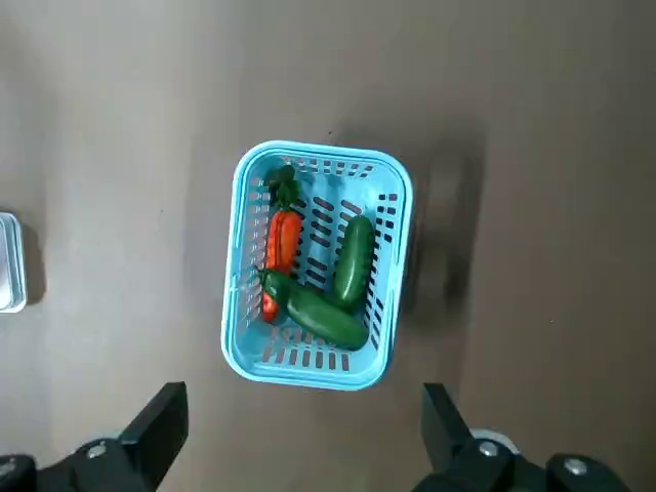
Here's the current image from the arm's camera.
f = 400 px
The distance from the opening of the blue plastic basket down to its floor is 6.3 inches.
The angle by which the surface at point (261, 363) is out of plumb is 6°.
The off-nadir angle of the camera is 7°.
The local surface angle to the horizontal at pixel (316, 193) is 3°.
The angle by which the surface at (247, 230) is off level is 84°.
